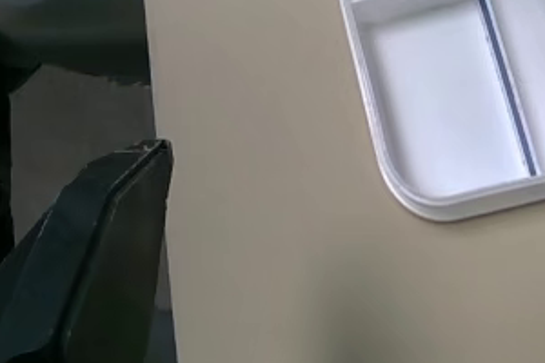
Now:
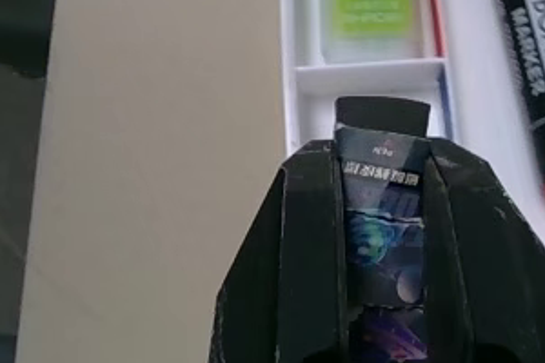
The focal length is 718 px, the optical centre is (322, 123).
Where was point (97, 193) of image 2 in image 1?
[208, 138]
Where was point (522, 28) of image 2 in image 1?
out of view
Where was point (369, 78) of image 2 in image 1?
out of view
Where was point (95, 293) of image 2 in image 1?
[222, 217]
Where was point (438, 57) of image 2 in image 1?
out of view
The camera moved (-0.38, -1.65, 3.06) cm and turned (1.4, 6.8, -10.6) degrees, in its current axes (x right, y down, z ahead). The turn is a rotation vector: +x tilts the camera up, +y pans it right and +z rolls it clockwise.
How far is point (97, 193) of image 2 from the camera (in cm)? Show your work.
Same point in image 1: (208, 138)
Lens distortion: small
With the camera's turn undone = (208, 138) rotated by (-1.4, -6.8, 10.6) degrees = (116, 126)
Parallax in y = 126 - 193 = -67 px
Pixels from centre = 126 - 123 = 3 px
Depth = (focal length * move down - pixels from centre * move ahead) / parallax = (718 * (-1.65) - 3 * 3.06) / (-67) = (-1184.7 - 9.18) / (-67) = -1193.88 / (-67) = 17.8 cm
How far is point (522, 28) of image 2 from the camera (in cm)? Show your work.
Same point in image 1: out of view, so can't triangulate
Estimated depth: about 17.4 cm
